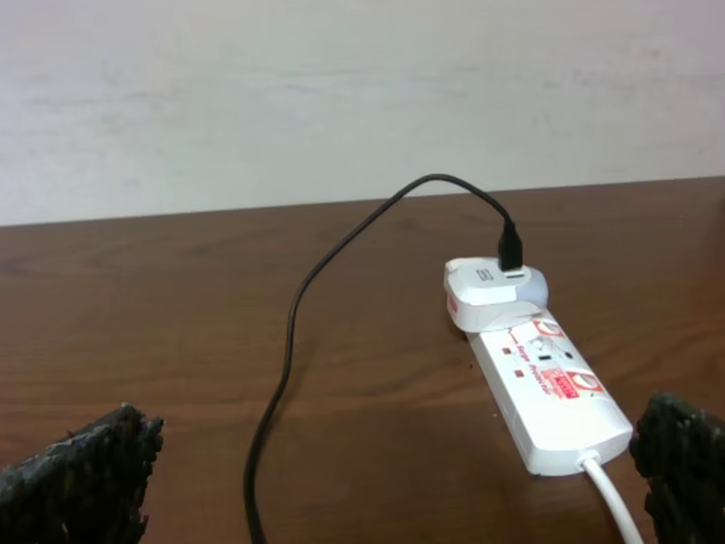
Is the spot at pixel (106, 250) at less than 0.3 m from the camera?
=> No.
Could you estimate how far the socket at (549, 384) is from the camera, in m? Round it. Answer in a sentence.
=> From the lens, the socket at (549, 384) is about 0.30 m away.
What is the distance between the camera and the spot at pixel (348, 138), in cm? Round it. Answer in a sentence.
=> Along the camera's viewing axis, the spot at pixel (348, 138) is 58 cm out.
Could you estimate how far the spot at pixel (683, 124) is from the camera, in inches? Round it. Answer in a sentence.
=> The range from the camera to the spot at pixel (683, 124) is 24 in.
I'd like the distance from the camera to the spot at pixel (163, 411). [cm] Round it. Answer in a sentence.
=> The spot at pixel (163, 411) lies at roughly 33 cm from the camera.
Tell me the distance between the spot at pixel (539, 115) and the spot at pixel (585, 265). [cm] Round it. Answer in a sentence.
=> From the spot at pixel (539, 115) to the spot at pixel (585, 265) it is 22 cm.
